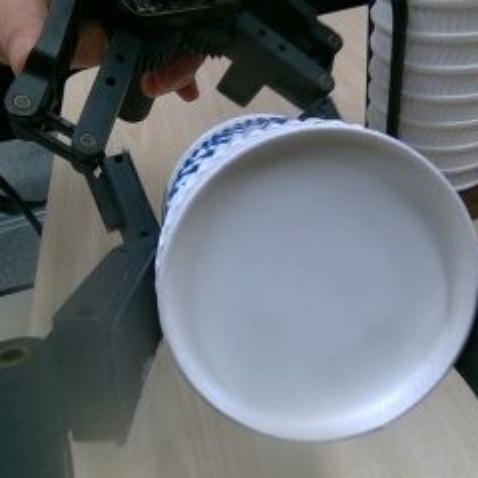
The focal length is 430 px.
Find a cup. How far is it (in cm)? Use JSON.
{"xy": [317, 283], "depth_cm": 7.6}
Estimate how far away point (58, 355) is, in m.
0.07
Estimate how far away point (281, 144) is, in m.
0.07
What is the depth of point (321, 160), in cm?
7.1
